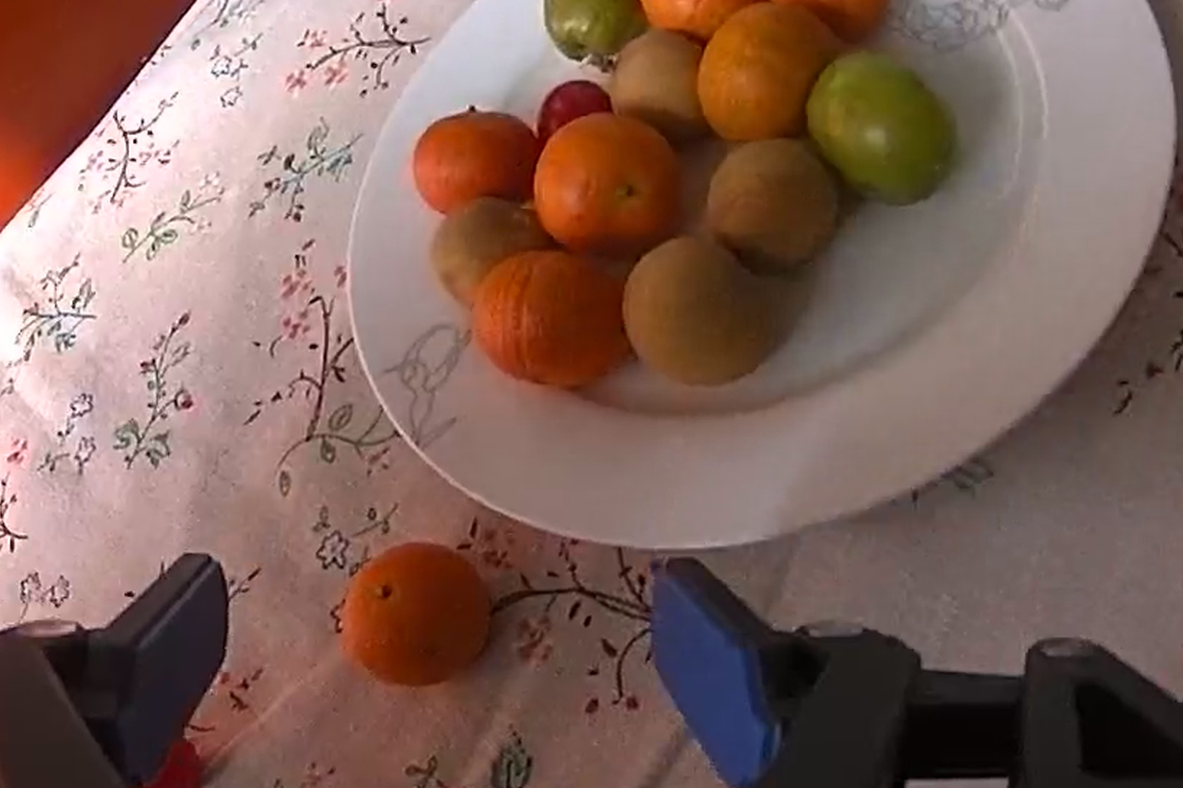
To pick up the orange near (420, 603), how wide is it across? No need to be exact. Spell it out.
three centimetres
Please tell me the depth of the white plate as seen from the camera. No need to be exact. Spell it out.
nineteen centimetres
